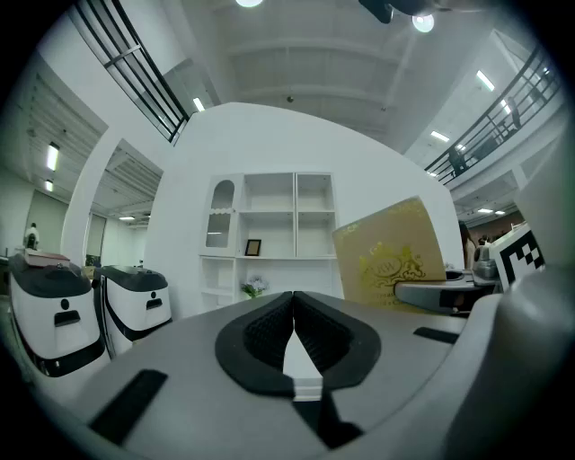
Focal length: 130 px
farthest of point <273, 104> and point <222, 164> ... point <273, 104>
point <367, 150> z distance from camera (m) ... 1.34
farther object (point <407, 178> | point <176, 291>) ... point <407, 178>
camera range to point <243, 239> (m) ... 1.01
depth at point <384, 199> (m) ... 1.17
